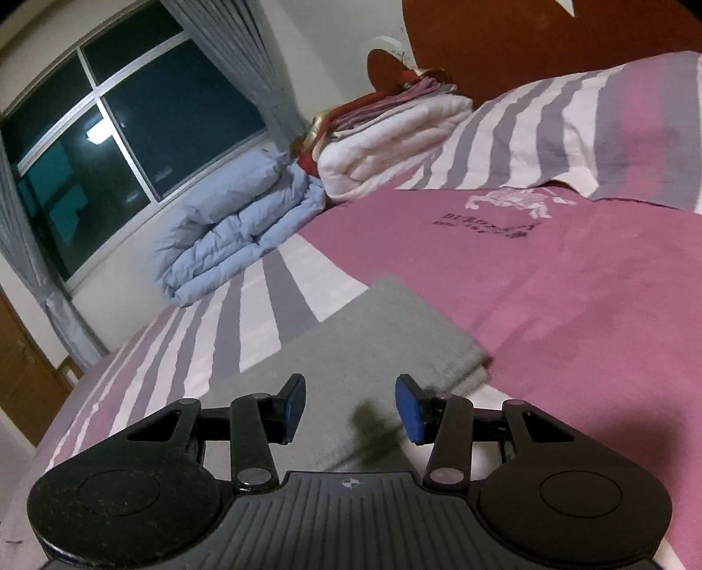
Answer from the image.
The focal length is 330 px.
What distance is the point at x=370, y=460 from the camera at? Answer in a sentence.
In camera coordinates, the point at x=370, y=460 has a depth of 169mm.
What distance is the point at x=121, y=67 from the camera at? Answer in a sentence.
In camera coordinates, the point at x=121, y=67 has a depth of 1184mm.
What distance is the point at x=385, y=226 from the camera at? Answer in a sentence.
In camera coordinates, the point at x=385, y=226 has a depth of 500mm.
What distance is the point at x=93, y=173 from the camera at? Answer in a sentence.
In camera coordinates, the point at x=93, y=173 has a depth of 1330mm.
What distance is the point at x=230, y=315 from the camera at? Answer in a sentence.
In camera coordinates, the point at x=230, y=315 has a depth of 521mm.
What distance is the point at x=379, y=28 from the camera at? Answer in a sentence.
In camera coordinates, the point at x=379, y=28 has a depth of 931mm.
